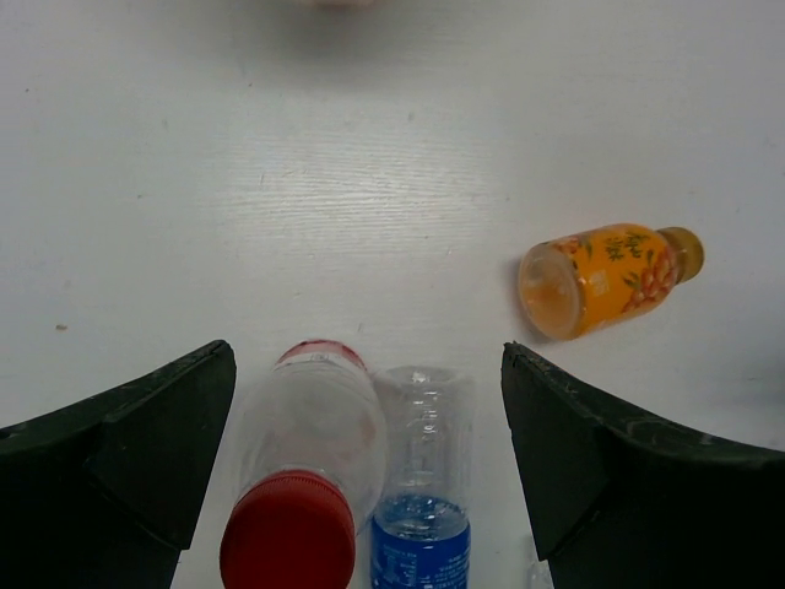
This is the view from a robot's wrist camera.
How far is the bottle at pixel 590,281 from the end effector fingertips in cm? Just the number.
17.8
How far is the blue label from the end effector fingertips in cm? Just the number.
19.2
